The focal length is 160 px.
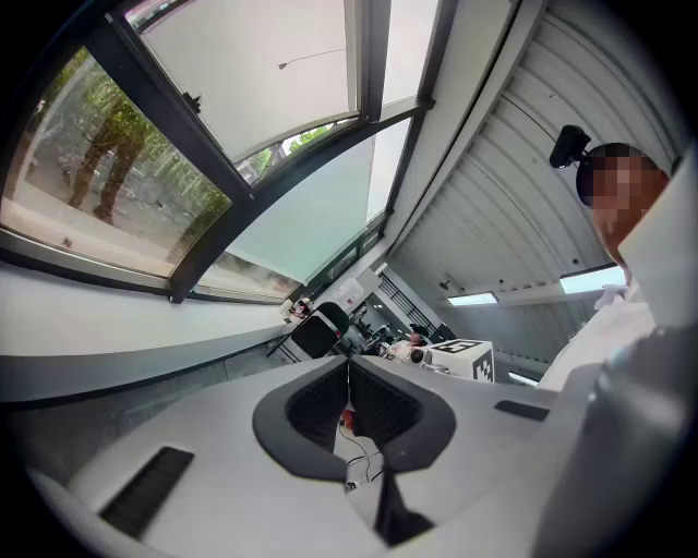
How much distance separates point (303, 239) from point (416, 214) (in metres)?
1.775

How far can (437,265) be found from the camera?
3192 millimetres

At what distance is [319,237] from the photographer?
1.640 meters

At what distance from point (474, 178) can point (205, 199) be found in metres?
2.291

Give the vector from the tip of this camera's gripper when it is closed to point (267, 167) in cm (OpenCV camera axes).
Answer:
(-39.7, -59.3, 56.1)

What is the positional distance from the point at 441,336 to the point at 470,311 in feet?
3.671

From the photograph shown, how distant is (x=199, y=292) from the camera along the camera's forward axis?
0.787 m

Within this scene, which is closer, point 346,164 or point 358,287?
point 346,164

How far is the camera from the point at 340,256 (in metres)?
2.433

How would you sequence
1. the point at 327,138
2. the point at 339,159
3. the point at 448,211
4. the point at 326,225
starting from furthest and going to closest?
the point at 448,211, the point at 326,225, the point at 339,159, the point at 327,138

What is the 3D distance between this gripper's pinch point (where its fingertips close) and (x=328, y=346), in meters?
1.660

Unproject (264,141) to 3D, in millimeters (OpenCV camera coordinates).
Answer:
(-449, -741, 684)

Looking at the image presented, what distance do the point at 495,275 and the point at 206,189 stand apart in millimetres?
3302

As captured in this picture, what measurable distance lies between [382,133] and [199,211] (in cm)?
133.0

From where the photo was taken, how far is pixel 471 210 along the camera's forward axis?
1.692 meters

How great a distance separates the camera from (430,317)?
4070mm

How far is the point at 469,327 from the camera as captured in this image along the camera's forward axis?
12.027ft

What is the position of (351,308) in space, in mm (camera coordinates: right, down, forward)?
(54, 398, 2050)

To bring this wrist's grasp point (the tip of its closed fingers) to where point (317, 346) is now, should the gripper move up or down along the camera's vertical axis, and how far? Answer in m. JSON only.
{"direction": "down", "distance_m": 0.660}

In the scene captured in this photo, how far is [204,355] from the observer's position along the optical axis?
0.748 meters

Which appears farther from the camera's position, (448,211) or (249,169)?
(448,211)

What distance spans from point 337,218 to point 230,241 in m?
1.120

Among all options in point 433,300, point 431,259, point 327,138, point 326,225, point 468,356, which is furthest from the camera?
point 433,300

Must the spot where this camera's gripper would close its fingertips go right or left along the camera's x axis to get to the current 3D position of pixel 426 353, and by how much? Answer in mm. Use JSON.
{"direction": "right", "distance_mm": 90}

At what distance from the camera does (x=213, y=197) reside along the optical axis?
60.5 centimetres

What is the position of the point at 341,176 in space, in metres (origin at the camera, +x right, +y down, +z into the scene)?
(-0.042, -0.774, 1.137)

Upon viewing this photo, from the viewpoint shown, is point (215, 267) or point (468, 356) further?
point (215, 267)
